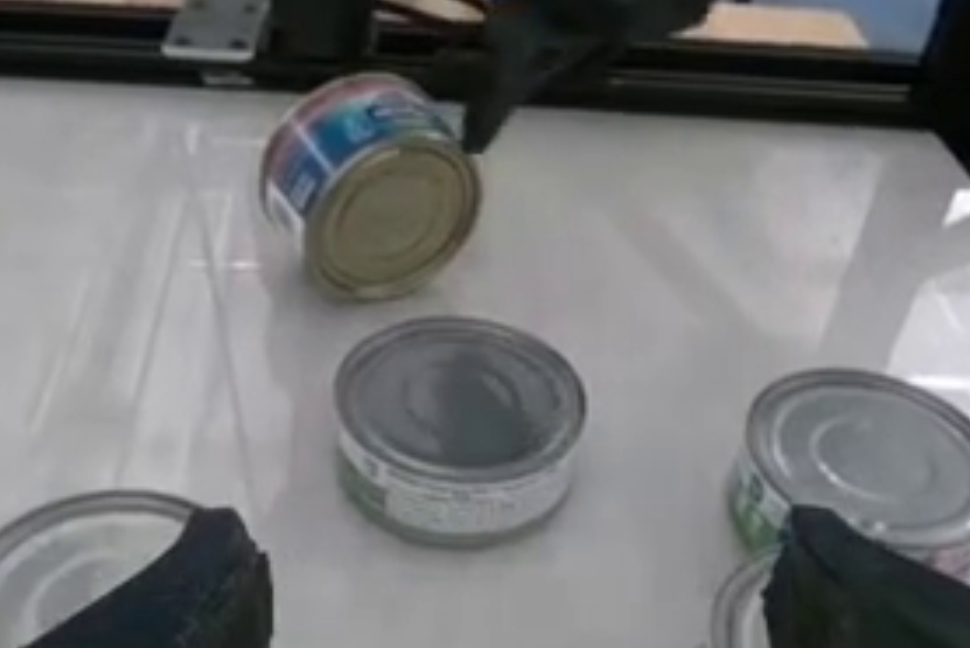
### Measure the width of the blue-labelled tin at [372, 187] from the image.
72 mm.

### For this image, determine the depth of the silver-lidded tin at [456, 394].
389 mm.

### Please estimate how far the silver-lidded tin at [456, 394] lies from the silver tin at [43, 569].
147 mm.

### How far away from the viewer does the silver tin at [43, 569] sit?
318 mm.

### To grasp the silver-lidded tin at [456, 394], what opening width is needed?
79 mm.

